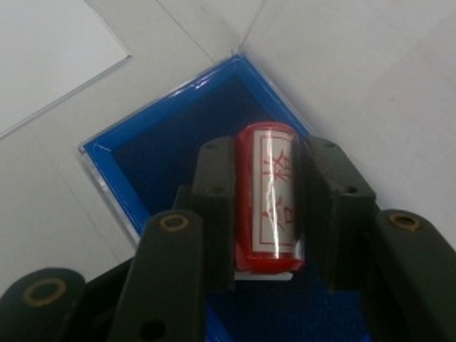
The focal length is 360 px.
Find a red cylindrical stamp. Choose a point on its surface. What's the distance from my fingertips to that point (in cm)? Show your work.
Where the fingertips would meet: pixel (263, 166), depth ≈ 11.2 cm
Red cylindrical stamp: pixel (267, 240), depth ≈ 9.0 cm
Forward = object depth - fingertip depth = 9.0 - 11.2 = -2.2 cm
Right of the fingertips ≈ -0.1 cm
Down from the fingertips ≈ 1.7 cm
Total distance = sqrt(forward^2 + right^2 + down^2) = sqrt((-2.2)^2 + (-0.1)^2 + 1.7^2) = 2.8 cm
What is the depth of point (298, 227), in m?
0.093
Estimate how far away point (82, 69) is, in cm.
17.6
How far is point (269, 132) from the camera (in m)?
0.104
